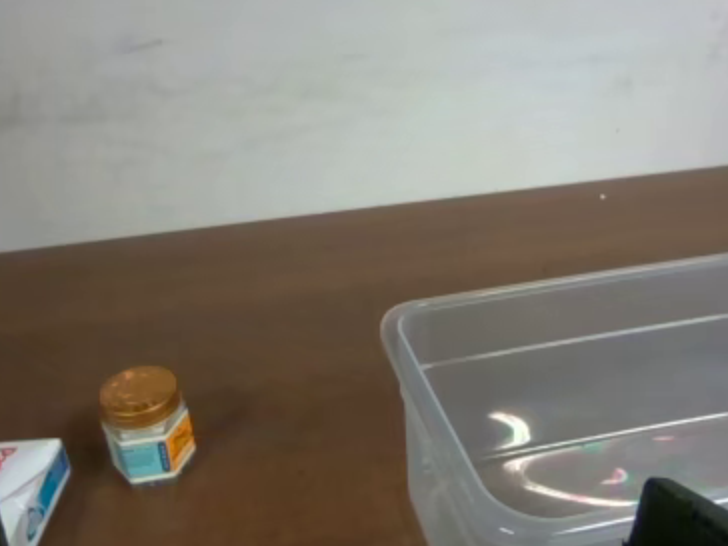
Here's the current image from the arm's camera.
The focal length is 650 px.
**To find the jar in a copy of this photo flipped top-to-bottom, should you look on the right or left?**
left

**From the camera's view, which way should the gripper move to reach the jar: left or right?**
left

